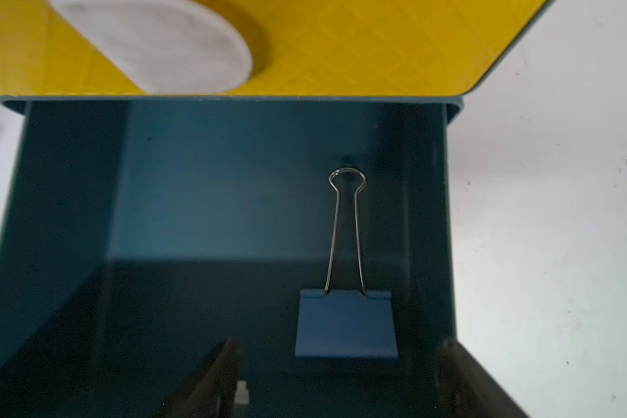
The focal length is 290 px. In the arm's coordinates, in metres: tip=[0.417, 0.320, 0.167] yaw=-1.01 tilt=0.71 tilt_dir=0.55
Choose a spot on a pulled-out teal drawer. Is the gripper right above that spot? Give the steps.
Pulled-out teal drawer: at (50, 224)
Going straight down, the gripper lands at: (335, 303)
Gap right in the picture ~ -0.130 m
Gap up in the picture ~ 0.044 m
Picture right, in the arm's axes = (cos(yaw), sin(yaw)) = (cos(-1.01), sin(-1.01)) = (0.532, -0.847)
Picture up, in the arm's axes = (-sin(yaw), cos(yaw)) = (0.847, 0.532)
Move = gap right * picture right + gap up * picture up = -0.130 * (0.532, -0.847) + 0.044 * (0.847, 0.532) = (-0.032, 0.134) m
New position = tip + move = (0.417, 0.320) + (-0.032, 0.134) = (0.385, 0.454) m
Length of the move = sqrt((-0.032)**2 + 0.134**2) = 0.138 m
Lined up (within 0.02 m)? 0.138 >= 0.02, so no
